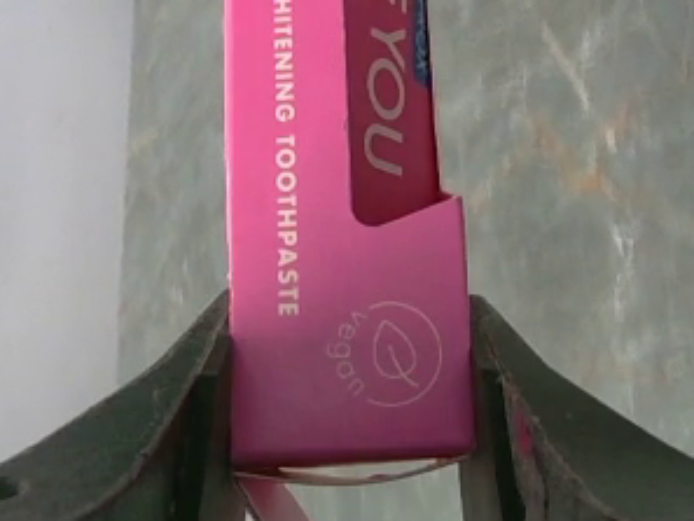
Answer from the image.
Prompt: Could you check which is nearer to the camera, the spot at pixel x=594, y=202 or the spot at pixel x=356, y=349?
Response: The spot at pixel x=356, y=349.

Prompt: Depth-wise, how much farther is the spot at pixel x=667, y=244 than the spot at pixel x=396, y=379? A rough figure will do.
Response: 4 in.

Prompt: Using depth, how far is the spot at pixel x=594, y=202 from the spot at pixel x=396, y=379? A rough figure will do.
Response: 6 in.

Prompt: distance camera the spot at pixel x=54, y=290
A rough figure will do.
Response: 28 in.

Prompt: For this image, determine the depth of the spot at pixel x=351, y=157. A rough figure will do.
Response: 5 in.

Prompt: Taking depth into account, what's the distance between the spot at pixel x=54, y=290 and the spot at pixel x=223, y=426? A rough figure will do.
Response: 25 in.

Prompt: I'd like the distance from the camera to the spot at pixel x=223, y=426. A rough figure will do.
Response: 4 in.

